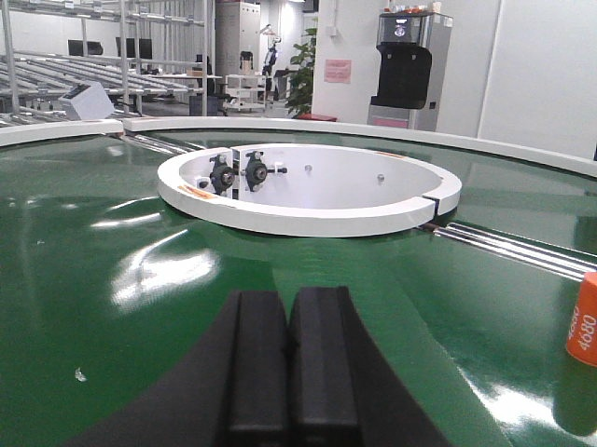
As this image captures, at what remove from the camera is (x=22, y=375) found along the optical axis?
0.35 m

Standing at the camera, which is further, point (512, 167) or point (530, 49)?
point (530, 49)

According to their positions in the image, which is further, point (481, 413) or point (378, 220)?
point (378, 220)

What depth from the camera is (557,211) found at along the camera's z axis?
88.0cm

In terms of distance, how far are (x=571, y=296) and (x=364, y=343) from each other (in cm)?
55.2

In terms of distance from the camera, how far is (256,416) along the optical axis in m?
0.08

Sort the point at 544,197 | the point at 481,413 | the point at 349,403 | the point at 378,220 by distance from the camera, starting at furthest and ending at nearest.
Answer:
the point at 544,197, the point at 378,220, the point at 481,413, the point at 349,403

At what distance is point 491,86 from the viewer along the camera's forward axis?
3.35 m

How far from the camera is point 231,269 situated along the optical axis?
55.6cm

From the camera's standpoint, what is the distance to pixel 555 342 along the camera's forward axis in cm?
44.9

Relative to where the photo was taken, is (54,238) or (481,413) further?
(54,238)

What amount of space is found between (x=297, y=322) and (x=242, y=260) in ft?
1.61

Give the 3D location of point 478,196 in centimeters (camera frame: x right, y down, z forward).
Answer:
(39.4, -1.4, 96.5)

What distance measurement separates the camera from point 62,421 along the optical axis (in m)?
0.31

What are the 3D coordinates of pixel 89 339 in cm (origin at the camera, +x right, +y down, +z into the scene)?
(-17.5, 12.0, 40.4)

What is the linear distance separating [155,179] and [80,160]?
0.759 ft

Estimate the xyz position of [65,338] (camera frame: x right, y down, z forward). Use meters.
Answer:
(-0.195, 0.118, 0.403)

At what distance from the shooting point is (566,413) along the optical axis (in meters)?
0.35

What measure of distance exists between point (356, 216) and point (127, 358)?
1.258ft

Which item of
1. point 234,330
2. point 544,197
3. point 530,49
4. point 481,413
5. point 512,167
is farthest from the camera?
point 530,49

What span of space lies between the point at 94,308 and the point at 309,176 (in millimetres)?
802

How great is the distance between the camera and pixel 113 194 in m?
0.81

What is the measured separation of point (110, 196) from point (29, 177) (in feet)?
0.67
